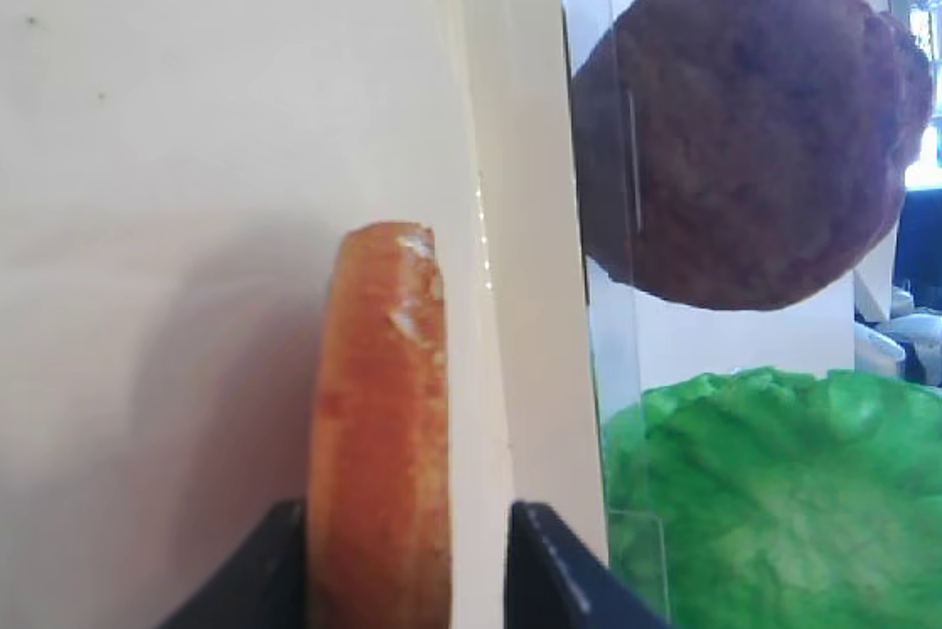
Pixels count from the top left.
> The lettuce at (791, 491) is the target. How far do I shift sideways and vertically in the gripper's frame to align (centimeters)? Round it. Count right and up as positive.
(11, -6)
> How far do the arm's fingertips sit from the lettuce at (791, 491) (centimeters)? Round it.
16
